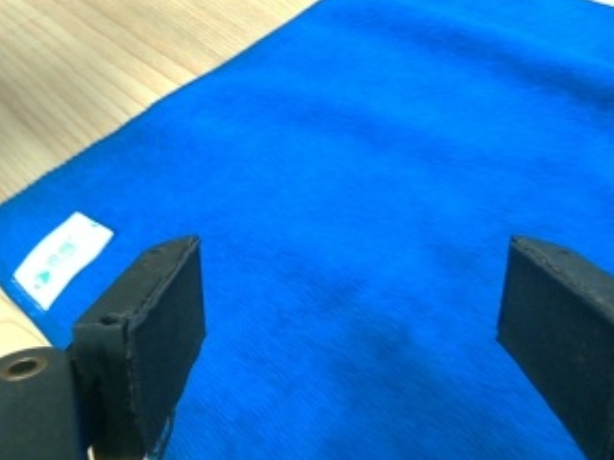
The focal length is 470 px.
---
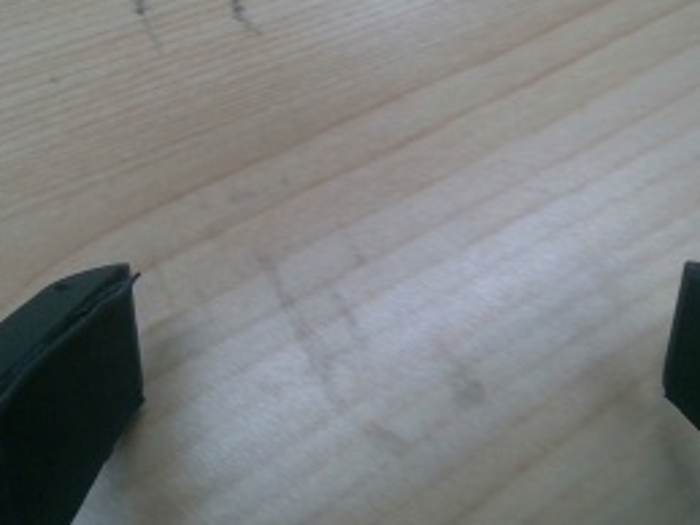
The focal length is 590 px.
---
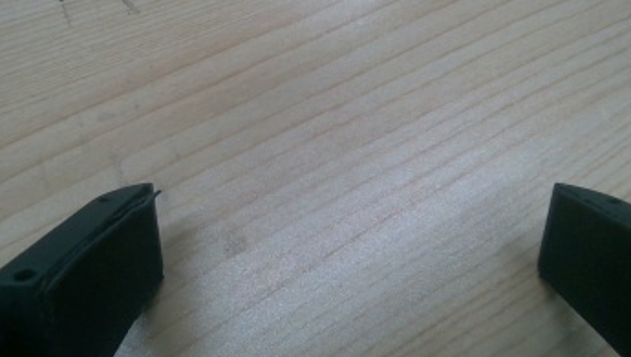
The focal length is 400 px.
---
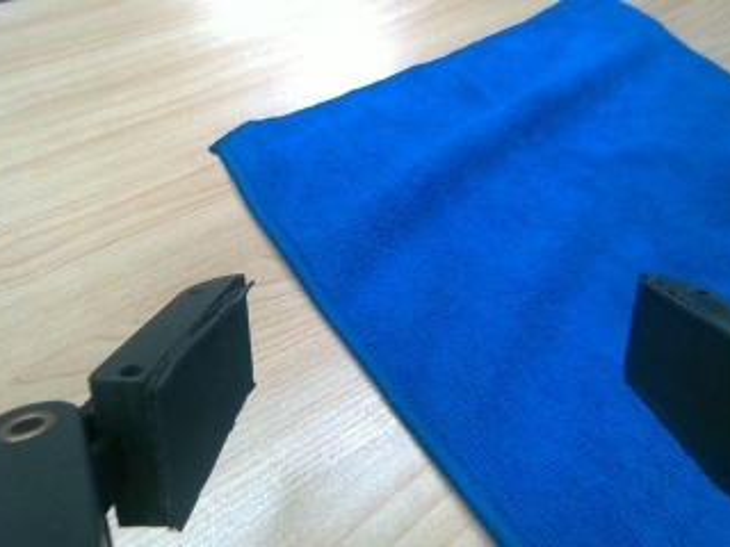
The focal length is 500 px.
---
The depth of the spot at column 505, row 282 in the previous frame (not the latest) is 97 mm.
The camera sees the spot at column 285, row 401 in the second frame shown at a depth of 101 mm.
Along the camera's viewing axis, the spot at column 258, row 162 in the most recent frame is 229 mm out.
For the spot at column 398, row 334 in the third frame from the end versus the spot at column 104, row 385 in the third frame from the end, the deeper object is the spot at column 398, row 334 in the third frame from the end.
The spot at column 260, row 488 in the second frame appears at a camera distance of 95 mm.
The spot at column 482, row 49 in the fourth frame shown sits 293 mm from the camera.
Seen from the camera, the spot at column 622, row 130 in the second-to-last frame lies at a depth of 116 mm.
